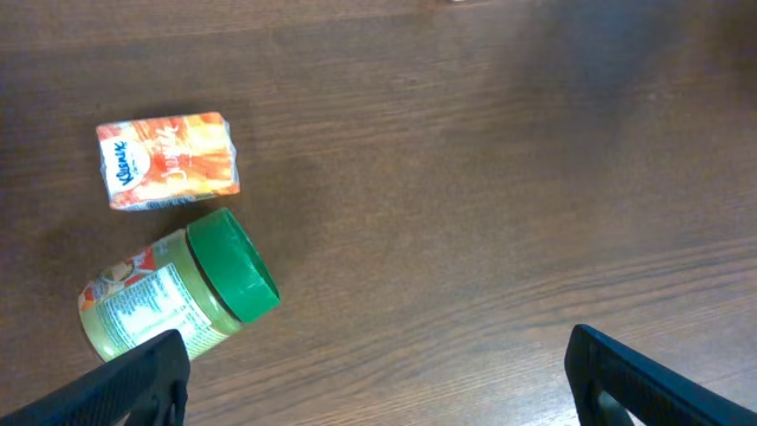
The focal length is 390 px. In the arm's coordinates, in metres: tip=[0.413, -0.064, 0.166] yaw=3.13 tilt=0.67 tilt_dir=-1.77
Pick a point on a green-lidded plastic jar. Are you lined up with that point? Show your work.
Green-lidded plastic jar: at (193, 285)
Where the gripper would land if lowered vertically: (339, 312)
Offset right in the picture ≈ -0.076 m
Offset up in the picture ≈ 0.016 m
Picture right, in the arm's axes = (cos(yaw), sin(yaw)) = (cos(3.13), sin(3.13)) = (-1.000, 0.012)
Picture up, in the arm's axes = (-sin(yaw), cos(yaw)) = (-0.012, -1.000)
Move = offset right × picture right + offset up × picture up = -0.076 × (-1.000, 0.012) + 0.016 × (-0.012, -1.000) = (0.076, -0.017) m
Target = tip + move = (0.413, -0.064) + (0.076, -0.017) = (0.489, -0.081) m
Distance to move = √(0.076² + (-0.017)²) = 0.078 m
Lined up (within 0.02 m)? 0.078 ≥ 0.02, so no
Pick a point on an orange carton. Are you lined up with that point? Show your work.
Orange carton: at (169, 155)
Where the gripper would land if lowered vertically: (339, 312)
Offset right in the picture ≈ -0.110 m
Offset up in the picture ≈ 0.096 m
Picture right, in the arm's axes = (cos(yaw), sin(yaw)) = (cos(3.13), sin(3.13)) = (-1.000, 0.012)
Picture up, in the arm's axes = (-sin(yaw), cos(yaw)) = (-0.012, -1.000)
Move = offset right × picture right + offset up × picture up = -0.110 × (-1.000, 0.012) + 0.096 × (-0.012, -1.000) = (0.109, -0.097) m
Target = tip + move = (0.413, -0.064) + (0.109, -0.097) = (0.522, -0.161) m
Distance to move = √(0.109² + (-0.097)²) = 0.146 m
Lined up (within 0.02 m)? 0.146 ≥ 0.02, so no
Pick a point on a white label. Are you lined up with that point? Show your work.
White label: at (154, 307)
Where the gripper would land if lowered vertically: (339, 312)
Offset right in the picture ≈ -0.093 m
Offset up in the picture ≈ 0.006 m
Picture right, in the arm's axes = (cos(yaw), sin(yaw)) = (cos(3.13), sin(3.13)) = (-1.000, 0.012)
Picture up, in the arm's axes = (-sin(yaw), cos(yaw)) = (-0.012, -1.000)
Move = offset right × picture right + offset up × picture up = -0.093 × (-1.000, 0.012) + 0.006 × (-0.012, -1.000) = (0.093, -0.007) m
Target = tip + move = (0.413, -0.064) + (0.093, -0.007) = (0.506, -0.071) m
Distance to move = √(0.093² + (-0.007)²) = 0.093 m
Lined up (within 0.02 m)? 0.093 ≥ 0.02, so no
